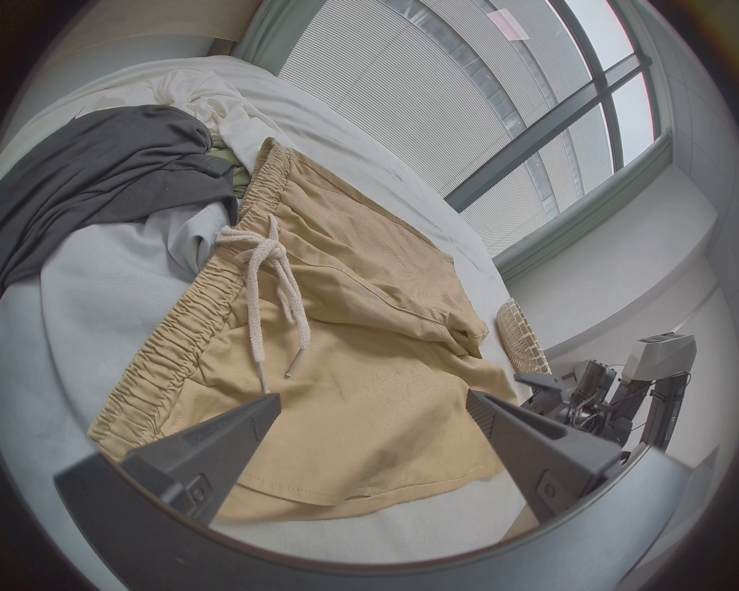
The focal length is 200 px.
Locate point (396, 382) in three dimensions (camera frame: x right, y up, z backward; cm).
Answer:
(2.9, -9.0, -19.5)

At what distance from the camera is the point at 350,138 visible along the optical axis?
1.709 feet

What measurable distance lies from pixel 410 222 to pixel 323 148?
25.7 centimetres

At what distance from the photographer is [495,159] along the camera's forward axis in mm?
1025

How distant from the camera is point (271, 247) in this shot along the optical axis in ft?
0.40

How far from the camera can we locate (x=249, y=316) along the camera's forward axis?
11.7 cm

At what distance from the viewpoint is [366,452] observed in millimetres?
138

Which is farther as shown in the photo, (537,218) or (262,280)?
(537,218)

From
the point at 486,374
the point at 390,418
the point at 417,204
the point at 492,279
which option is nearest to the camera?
the point at 390,418

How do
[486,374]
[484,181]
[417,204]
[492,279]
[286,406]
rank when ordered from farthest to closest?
[484,181] > [492,279] > [417,204] > [486,374] > [286,406]

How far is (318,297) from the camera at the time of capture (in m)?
0.16

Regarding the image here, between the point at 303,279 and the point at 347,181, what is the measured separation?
0.943 feet

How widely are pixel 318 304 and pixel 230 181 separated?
0.16 meters

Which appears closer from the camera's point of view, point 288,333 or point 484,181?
point 288,333

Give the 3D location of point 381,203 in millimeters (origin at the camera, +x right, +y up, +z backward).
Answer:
(28, 192, -392)

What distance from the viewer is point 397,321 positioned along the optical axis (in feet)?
0.62

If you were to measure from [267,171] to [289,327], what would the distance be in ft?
0.50

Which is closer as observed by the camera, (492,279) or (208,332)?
(208,332)

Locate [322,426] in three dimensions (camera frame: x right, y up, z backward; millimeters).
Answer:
(-35, -99, -131)

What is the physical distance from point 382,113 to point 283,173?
1091 millimetres

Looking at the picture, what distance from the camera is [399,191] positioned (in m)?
0.51

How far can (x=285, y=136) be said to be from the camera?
0.26 metres

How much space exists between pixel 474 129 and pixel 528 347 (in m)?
1.28
